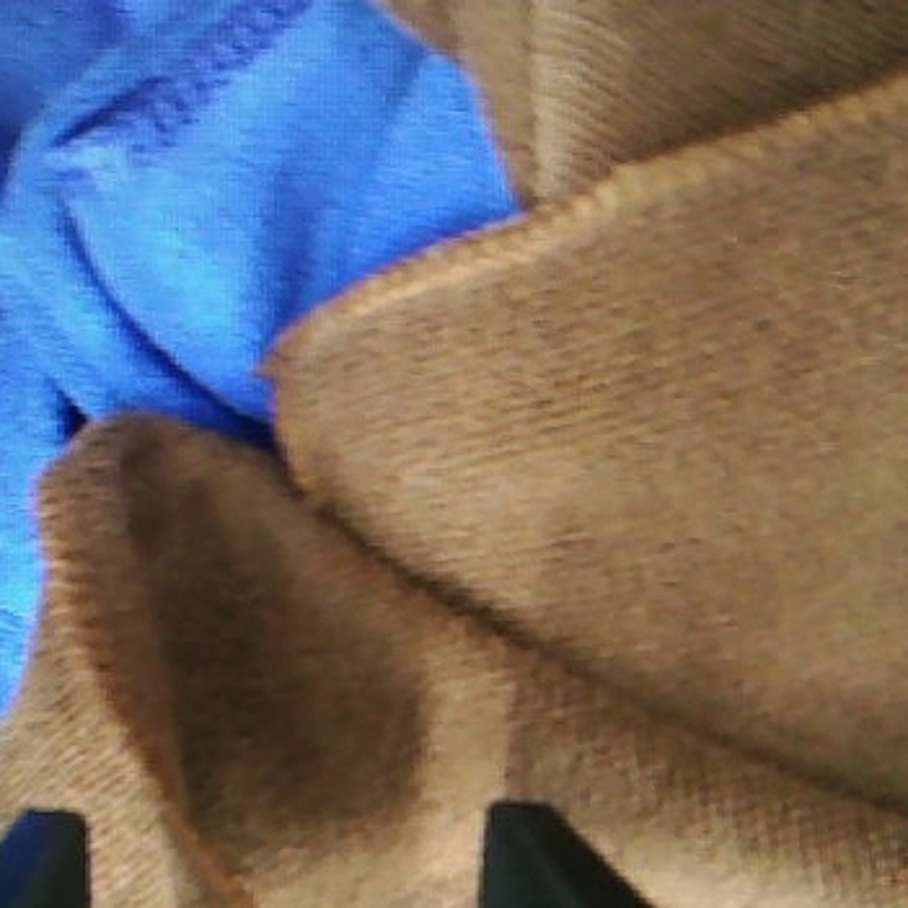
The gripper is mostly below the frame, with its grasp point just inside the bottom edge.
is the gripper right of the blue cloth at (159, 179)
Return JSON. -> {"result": true}
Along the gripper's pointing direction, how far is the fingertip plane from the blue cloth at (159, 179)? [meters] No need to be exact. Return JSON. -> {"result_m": 0.05}
